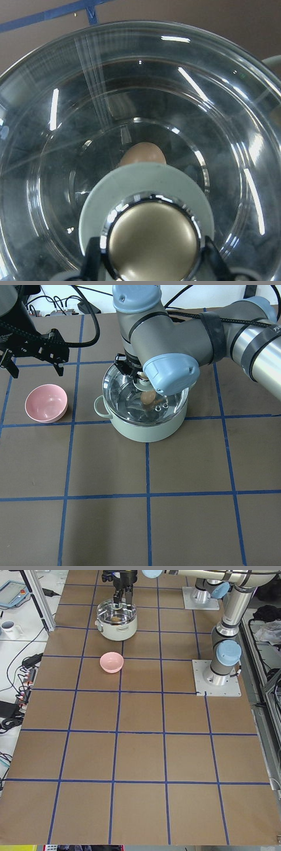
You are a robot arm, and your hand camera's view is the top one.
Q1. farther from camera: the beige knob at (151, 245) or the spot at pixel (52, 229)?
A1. I'd go with the spot at pixel (52, 229).

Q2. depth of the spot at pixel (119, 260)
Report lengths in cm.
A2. Its depth is about 13.8 cm.

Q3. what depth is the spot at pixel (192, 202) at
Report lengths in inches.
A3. Its depth is about 6.4 in.

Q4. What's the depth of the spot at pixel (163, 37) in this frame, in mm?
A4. Maybe 195 mm.

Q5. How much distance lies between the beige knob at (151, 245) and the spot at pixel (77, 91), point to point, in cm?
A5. Looks like 13.3 cm.

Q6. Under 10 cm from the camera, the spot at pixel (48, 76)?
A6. No

